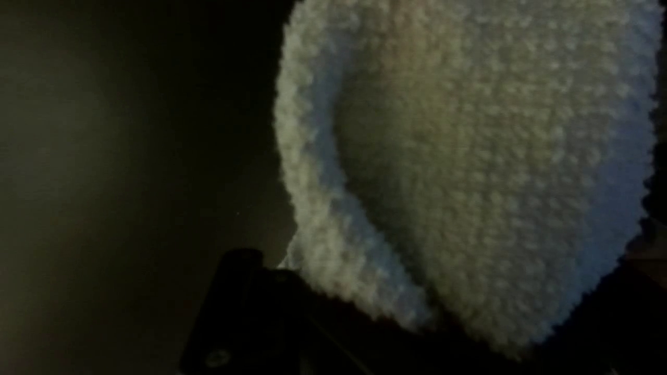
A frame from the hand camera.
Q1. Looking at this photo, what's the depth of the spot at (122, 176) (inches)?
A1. 8.4 inches

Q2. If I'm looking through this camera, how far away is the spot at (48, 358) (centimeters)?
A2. 28.2 centimeters

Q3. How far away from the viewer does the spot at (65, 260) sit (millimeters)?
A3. 239 millimeters

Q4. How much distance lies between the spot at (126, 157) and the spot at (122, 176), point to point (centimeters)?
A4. 1.3 centimeters

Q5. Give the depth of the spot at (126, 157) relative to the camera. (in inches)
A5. 8.2 inches

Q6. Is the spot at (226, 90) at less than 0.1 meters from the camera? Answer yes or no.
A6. no

